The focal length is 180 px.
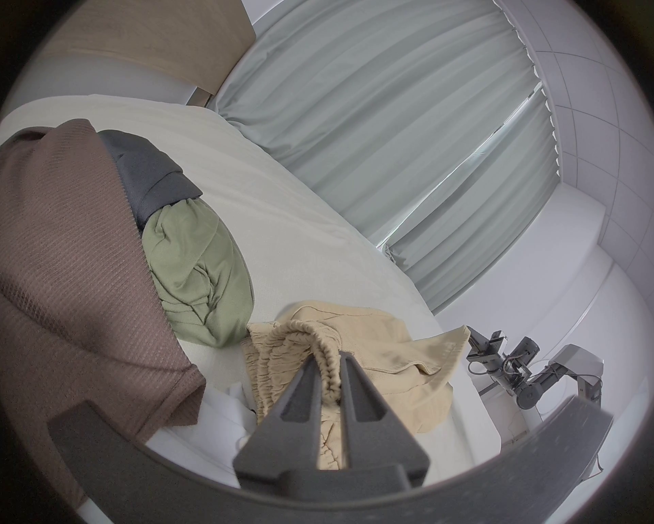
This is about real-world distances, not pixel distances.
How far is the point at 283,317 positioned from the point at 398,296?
1.969ft

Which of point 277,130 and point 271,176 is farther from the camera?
point 277,130

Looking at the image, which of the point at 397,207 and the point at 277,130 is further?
the point at 397,207

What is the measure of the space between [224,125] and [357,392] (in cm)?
100.9

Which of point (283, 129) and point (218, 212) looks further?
point (283, 129)

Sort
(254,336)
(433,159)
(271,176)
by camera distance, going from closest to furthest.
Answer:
1. (254,336)
2. (271,176)
3. (433,159)

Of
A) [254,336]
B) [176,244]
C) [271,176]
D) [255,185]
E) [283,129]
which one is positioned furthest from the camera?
[283,129]

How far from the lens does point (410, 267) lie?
1.513m

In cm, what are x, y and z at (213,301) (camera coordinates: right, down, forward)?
(-8.2, 2.9, 11.2)

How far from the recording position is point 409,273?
157.2cm

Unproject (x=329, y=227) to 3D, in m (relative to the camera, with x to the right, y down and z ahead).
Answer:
(0.008, -0.122, 0.626)

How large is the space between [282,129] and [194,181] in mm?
832

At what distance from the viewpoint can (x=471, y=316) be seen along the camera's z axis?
5.198ft

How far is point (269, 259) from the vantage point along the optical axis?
24.5 centimetres

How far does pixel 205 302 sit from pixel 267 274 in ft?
0.372

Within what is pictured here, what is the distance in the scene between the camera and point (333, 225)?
713mm

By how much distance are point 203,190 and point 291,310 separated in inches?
8.61

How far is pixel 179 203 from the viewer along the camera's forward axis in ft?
0.409

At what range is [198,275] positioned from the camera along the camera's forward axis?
11.1 centimetres

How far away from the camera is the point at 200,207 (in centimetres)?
15.1

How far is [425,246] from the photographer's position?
1383mm

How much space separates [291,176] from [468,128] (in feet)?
4.158

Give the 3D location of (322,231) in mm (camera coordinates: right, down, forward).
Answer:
(-15, -92, 523)
